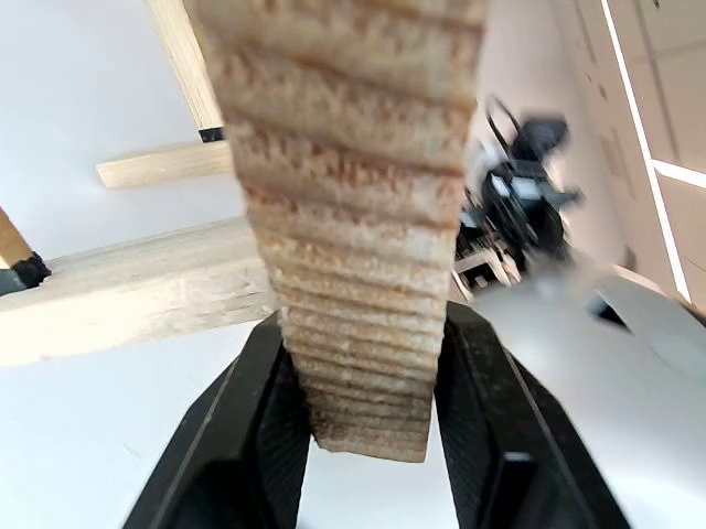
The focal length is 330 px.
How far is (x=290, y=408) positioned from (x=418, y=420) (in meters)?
0.03

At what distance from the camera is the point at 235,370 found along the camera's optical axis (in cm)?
6.3

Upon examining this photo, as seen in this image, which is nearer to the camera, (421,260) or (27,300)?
(421,260)

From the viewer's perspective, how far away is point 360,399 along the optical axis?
72 millimetres

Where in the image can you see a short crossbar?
(167, 164)

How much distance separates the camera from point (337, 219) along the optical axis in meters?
0.06

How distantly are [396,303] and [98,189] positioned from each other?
12.50 inches

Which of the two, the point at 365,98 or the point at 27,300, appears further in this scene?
the point at 27,300

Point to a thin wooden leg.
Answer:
(182, 54)

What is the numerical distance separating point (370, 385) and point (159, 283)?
0.06m

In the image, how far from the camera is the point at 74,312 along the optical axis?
0.09m

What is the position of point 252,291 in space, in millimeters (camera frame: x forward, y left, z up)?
(86, 29, -2)

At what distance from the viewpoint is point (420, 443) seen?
0.258 feet

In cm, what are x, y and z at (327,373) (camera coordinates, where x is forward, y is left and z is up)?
(6.8, 0.7, -1.8)

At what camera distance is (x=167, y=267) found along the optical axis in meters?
0.09

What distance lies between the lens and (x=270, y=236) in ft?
0.18

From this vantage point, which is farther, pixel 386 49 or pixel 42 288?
pixel 42 288

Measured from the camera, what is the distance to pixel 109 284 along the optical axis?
0.301 ft
